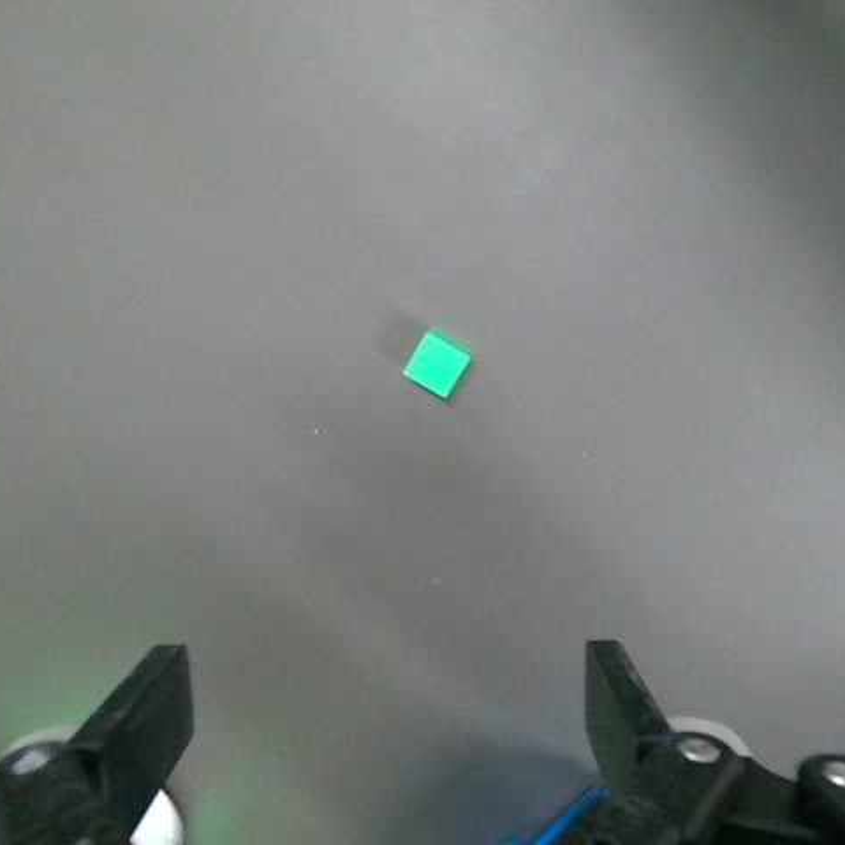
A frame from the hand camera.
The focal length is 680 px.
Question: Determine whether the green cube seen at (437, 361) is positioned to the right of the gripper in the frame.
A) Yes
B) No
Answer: A

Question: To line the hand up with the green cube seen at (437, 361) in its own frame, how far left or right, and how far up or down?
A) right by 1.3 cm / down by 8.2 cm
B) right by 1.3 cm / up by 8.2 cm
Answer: B

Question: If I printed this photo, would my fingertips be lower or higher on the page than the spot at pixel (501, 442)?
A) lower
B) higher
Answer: A

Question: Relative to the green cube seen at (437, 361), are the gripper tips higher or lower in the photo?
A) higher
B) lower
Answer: B

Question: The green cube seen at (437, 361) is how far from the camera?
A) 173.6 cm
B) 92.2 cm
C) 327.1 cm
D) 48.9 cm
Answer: D

